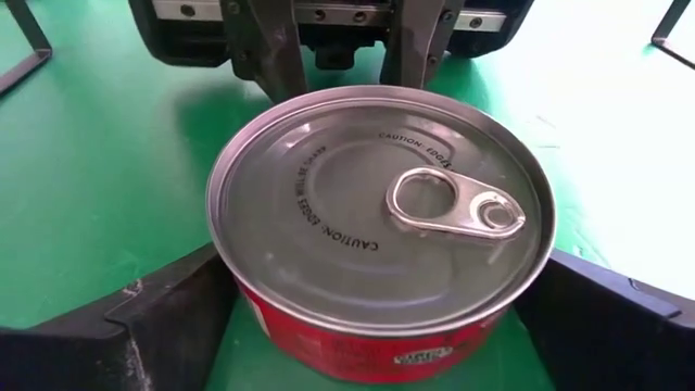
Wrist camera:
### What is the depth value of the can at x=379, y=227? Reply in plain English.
Along the camera's viewing axis, the can at x=379, y=227 is 0.091 m out.

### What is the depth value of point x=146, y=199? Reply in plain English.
Along the camera's viewing axis, point x=146, y=199 is 0.136 m out.

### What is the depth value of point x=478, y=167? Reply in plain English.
Along the camera's viewing axis, point x=478, y=167 is 0.103 m out.

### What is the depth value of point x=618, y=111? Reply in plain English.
Along the camera's viewing axis, point x=618, y=111 is 0.181 m out.

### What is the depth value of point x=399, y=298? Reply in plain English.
Along the camera's viewing axis, point x=399, y=298 is 0.080 m out.

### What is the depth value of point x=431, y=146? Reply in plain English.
Along the camera's viewing axis, point x=431, y=146 is 0.109 m out.

